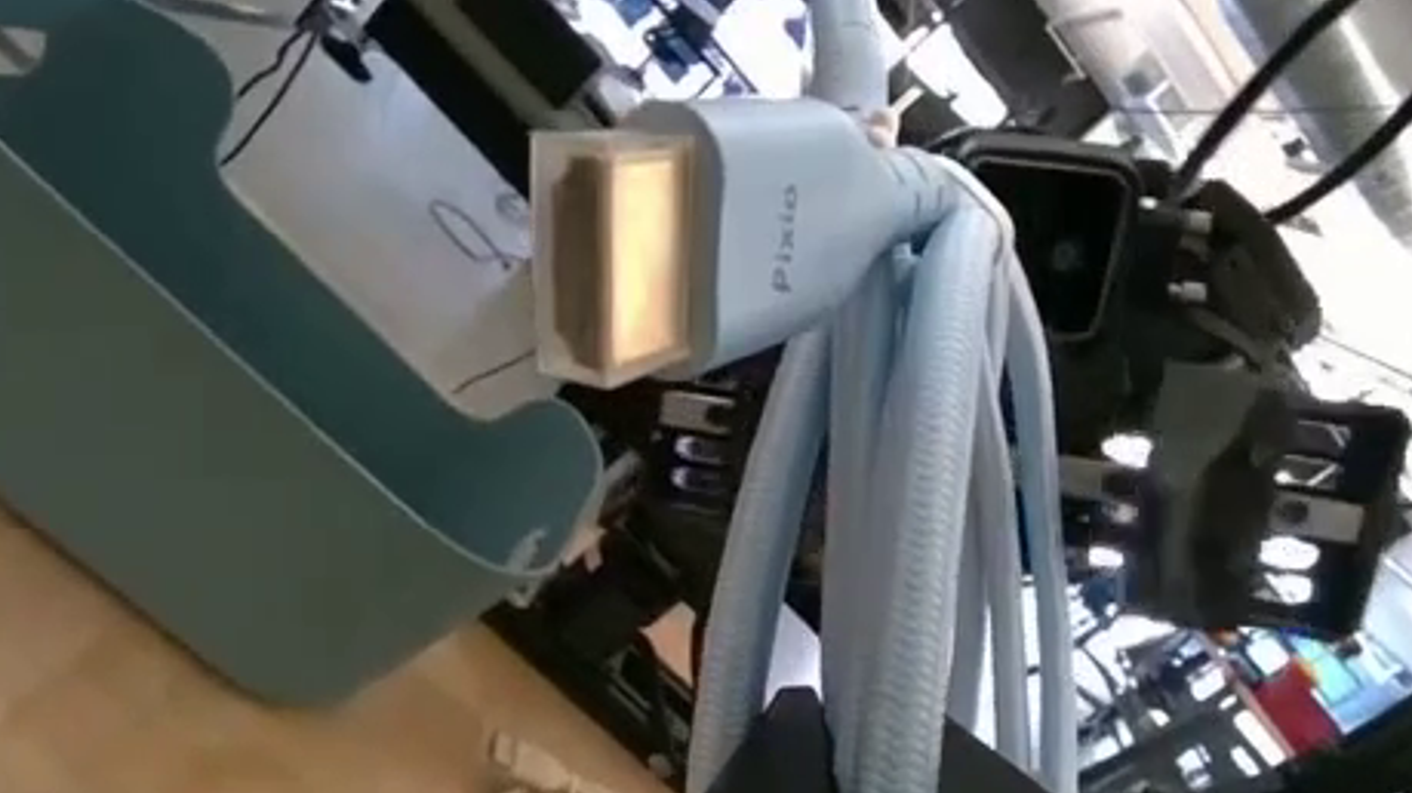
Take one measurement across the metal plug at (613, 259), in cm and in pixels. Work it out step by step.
True size ≈ 2.1 cm
Opposite edges: (613, 130), (613, 385)
Size in the image = 385 - 130 = 255 px
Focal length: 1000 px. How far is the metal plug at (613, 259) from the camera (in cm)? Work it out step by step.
Depth = focal length · true size / size in the image = 1000 · 2.1 / 255 = 8.2 cm
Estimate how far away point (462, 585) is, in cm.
34.9
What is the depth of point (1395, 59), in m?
3.607
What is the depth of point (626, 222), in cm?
8.1
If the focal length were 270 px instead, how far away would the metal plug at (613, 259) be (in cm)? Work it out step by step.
Depth = focal length · true size / size in the image = 270 · 2.1 / 255 = 2.2 cm
